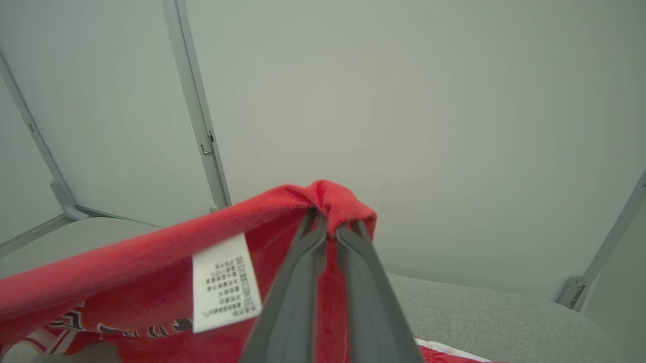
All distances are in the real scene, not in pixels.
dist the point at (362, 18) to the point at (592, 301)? 71.8 centimetres
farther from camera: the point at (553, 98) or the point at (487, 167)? The point at (487, 167)
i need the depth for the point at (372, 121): 51.1 centimetres
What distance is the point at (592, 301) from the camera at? 47.5 centimetres
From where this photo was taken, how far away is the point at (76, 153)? 91.4 centimetres
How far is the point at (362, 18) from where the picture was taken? 43.7 centimetres
